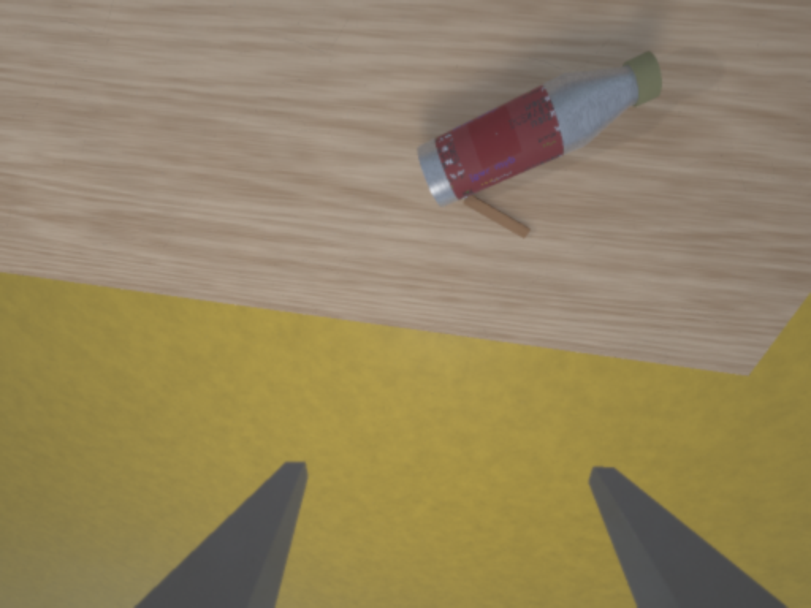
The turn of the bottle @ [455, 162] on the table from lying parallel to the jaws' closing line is 25 deg.
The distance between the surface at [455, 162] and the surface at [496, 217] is 3.2 inches.
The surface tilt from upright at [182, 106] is 90 deg.
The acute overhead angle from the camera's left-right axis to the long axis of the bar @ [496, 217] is 27 deg.
